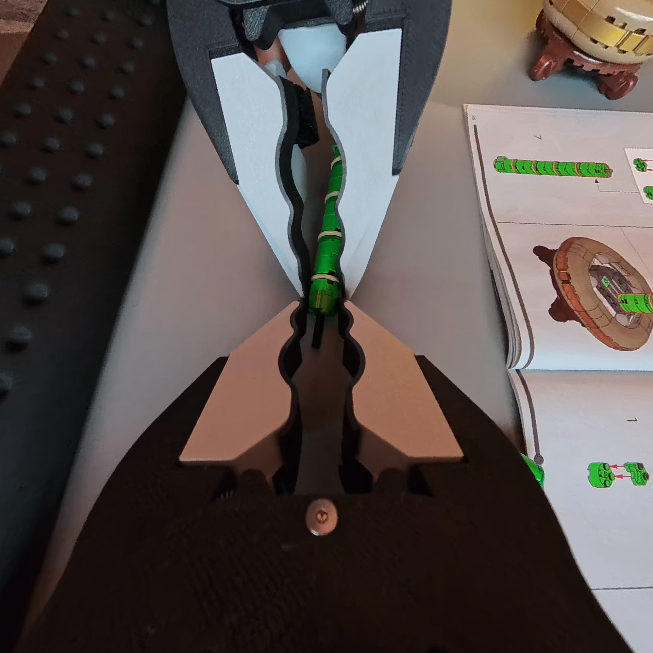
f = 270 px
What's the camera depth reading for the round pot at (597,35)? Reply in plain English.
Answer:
The round pot at (597,35) sits about 0.171 meters away.
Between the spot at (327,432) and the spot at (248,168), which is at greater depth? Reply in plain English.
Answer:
Farther: the spot at (327,432)
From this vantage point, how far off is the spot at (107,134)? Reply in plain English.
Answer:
The depth is 0.156 meters.
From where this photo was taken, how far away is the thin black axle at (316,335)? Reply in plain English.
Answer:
Somewhere near 0.144 meters.
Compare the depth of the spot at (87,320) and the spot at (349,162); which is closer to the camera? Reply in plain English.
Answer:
The spot at (349,162) is nearer the lens.
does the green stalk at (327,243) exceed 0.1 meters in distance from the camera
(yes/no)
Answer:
yes
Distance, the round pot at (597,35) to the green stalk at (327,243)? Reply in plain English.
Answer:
That's roughly 0.219 meters.
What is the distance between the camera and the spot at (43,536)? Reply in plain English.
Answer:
Looks like 0.119 meters.
